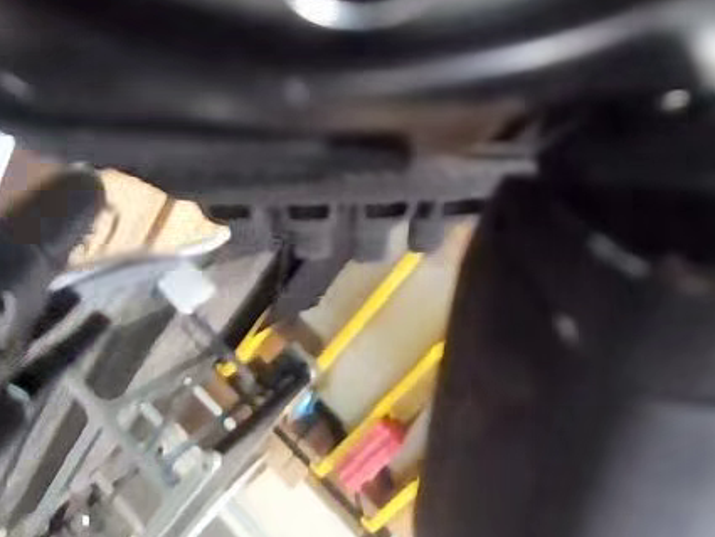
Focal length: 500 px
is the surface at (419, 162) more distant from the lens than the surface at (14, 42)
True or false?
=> true
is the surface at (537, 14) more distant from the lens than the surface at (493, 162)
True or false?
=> false
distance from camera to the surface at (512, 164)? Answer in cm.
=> 6.5
